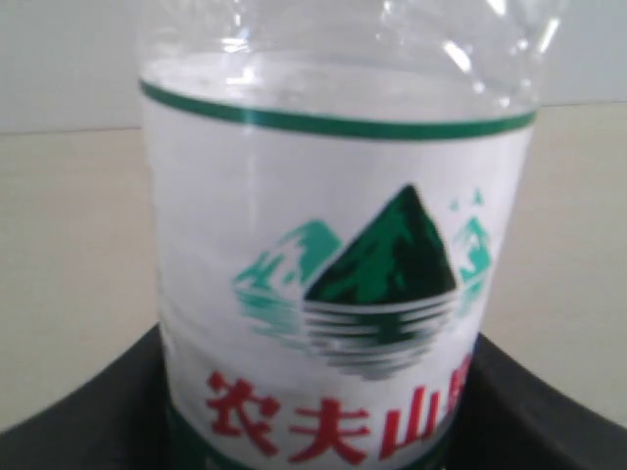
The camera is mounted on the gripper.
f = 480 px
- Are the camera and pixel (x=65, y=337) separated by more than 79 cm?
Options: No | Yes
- No
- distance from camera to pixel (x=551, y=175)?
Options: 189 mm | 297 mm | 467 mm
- 467 mm
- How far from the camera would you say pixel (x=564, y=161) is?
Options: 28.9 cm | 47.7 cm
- 47.7 cm
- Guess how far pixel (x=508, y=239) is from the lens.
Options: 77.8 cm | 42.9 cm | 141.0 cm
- 42.9 cm
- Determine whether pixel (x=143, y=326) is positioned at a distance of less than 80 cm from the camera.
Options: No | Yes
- Yes
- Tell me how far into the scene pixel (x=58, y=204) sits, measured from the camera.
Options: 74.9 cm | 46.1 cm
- 46.1 cm
